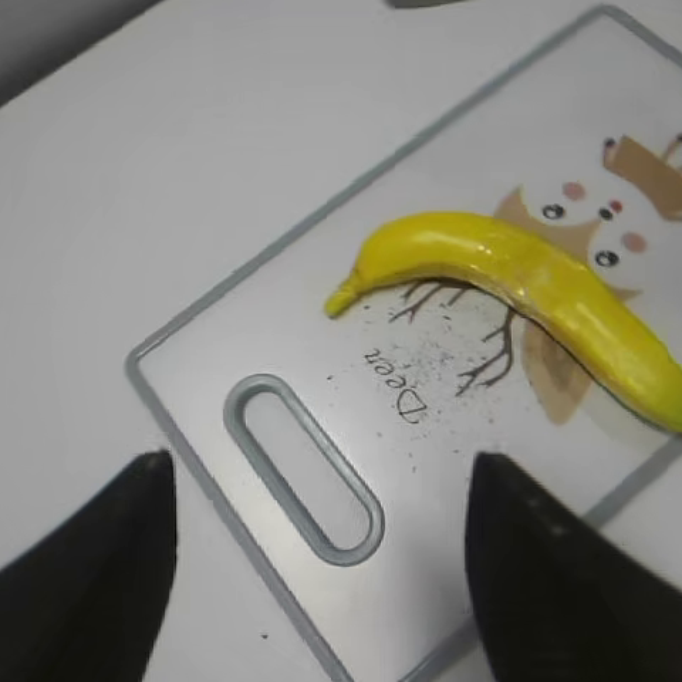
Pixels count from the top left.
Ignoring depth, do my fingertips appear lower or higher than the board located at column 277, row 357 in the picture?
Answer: lower
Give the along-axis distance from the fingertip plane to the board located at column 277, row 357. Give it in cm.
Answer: 24.9
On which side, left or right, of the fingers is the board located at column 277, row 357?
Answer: left
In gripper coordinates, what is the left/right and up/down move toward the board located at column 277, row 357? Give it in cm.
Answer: 2.1 to the left / 8.0 down
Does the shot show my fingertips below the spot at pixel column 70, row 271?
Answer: yes
